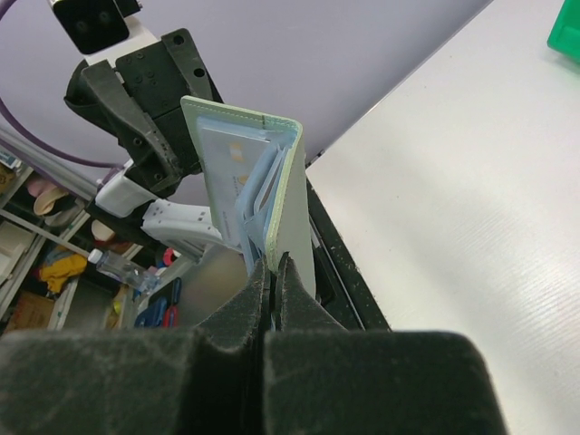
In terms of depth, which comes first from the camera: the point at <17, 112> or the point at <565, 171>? point at <565, 171>
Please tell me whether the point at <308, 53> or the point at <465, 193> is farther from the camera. point at <308, 53>
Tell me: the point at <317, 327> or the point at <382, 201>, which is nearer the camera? point at <317, 327>
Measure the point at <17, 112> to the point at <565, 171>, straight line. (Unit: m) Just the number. 0.831
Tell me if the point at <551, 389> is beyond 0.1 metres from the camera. yes
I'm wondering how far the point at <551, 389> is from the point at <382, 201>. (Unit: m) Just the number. 0.318
